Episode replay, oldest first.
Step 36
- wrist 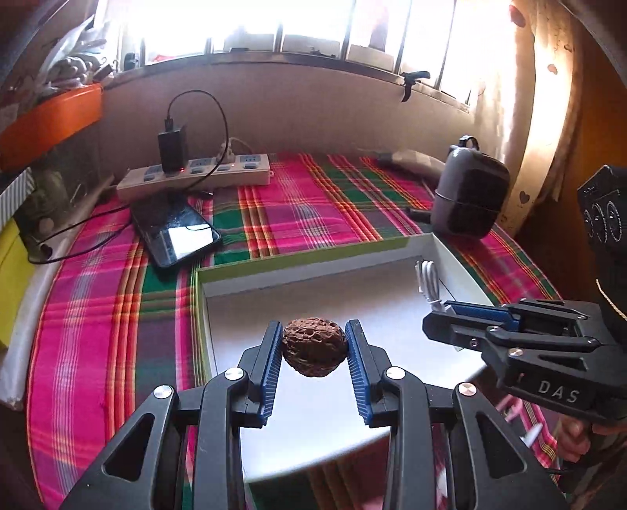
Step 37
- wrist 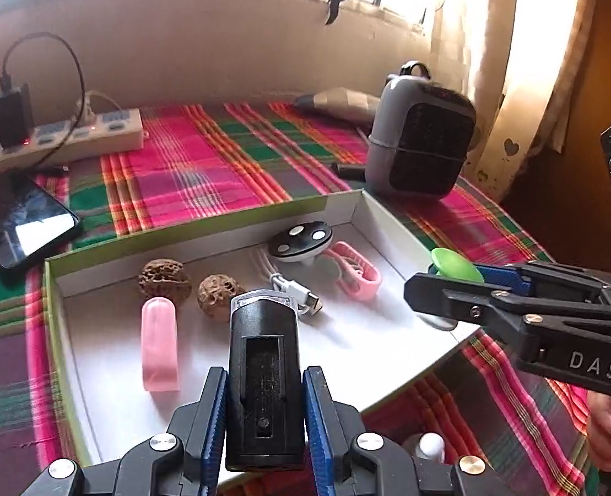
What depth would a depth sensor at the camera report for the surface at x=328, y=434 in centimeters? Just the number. 7.8
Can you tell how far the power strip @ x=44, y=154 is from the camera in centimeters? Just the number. 27.2
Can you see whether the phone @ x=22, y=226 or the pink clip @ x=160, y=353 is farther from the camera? phone
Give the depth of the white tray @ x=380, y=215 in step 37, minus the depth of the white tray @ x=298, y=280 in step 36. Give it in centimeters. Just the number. 5.5
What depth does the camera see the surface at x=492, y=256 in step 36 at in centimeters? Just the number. 30.6
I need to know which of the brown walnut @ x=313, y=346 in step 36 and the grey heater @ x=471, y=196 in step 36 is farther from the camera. grey heater
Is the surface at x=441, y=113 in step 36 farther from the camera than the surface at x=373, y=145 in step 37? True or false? True
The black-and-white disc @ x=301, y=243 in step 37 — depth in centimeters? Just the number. 23.1
